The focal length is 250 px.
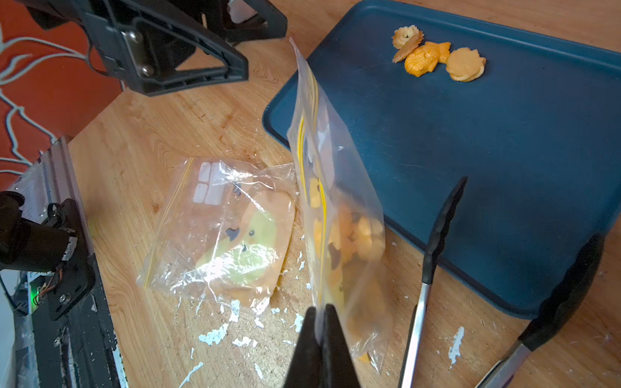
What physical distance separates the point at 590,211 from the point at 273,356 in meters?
0.318

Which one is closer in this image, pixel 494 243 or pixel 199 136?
pixel 494 243

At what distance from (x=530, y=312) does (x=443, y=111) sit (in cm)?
20.1

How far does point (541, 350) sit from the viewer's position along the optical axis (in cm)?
19.8

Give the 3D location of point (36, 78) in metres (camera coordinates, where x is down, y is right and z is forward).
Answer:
(-0.219, -0.551, 0.516)

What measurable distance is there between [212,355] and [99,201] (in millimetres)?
347

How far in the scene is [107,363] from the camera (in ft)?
1.108

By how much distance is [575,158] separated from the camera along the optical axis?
22.5 cm

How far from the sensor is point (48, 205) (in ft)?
1.531

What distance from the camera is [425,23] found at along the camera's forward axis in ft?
1.112

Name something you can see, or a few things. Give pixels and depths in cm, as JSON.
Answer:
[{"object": "empty printed bag", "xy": [222, 229], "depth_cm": 34.5}]

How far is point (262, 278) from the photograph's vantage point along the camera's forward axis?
300 mm

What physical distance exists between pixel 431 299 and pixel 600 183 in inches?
7.01

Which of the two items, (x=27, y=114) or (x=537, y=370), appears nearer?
(x=537, y=370)

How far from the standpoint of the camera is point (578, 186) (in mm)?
217

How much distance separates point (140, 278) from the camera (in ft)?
1.193

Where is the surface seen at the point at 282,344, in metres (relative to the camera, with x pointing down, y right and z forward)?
(0.142, -0.028, 0.269)
